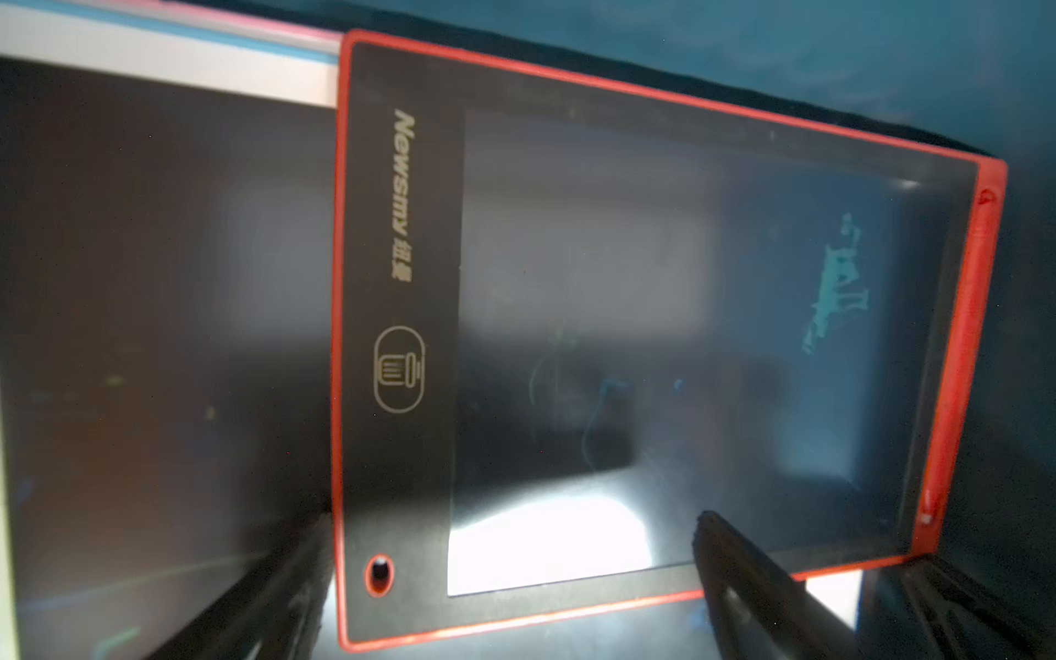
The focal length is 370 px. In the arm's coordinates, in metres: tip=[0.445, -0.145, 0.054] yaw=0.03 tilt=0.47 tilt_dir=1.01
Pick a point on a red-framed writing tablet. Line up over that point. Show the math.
Red-framed writing tablet: at (658, 314)
Where the gripper would land: (508, 515)
Offset right in the picture ≈ 0.046 m
Offset up in the picture ≈ 0.052 m
Picture right, in the arm's axes = (cos(yaw), sin(yaw)) = (cos(0.03), sin(0.03)) = (1.000, 0.030)
Picture up, in the arm's axes = (-sin(yaw), cos(yaw)) = (-0.030, 1.000)
Move = offset right × picture right + offset up × picture up = 0.046 × (1.000, 0.030) + 0.052 × (-0.030, 1.000) = (0.044, 0.053) m
Goal = tip + move = (0.445, -0.145) + (0.044, 0.053) = (0.489, -0.092) m
Length of the move = √(0.044² + 0.053²) = 0.069 m
Already lined up (within 0.02 m)? 0.069 ≥ 0.02, so no
